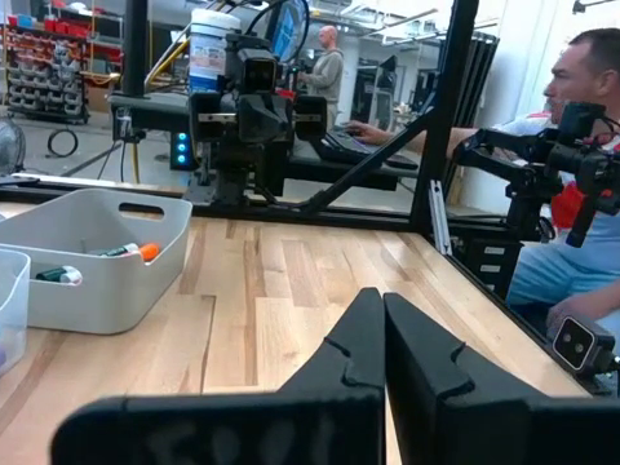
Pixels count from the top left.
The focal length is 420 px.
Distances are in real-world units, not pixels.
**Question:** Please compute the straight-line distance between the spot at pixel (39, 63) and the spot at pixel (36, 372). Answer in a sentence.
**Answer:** The distance from the spot at pixel (39, 63) to the spot at pixel (36, 372) is 385.3 cm.

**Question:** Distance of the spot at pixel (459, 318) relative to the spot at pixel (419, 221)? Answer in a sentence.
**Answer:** Going straight from the spot at pixel (419, 221) to the spot at pixel (459, 318) covers 25.2 cm.

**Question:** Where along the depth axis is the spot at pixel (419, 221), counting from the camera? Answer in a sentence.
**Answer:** The spot at pixel (419, 221) lies at roughly 63.5 cm from the camera.

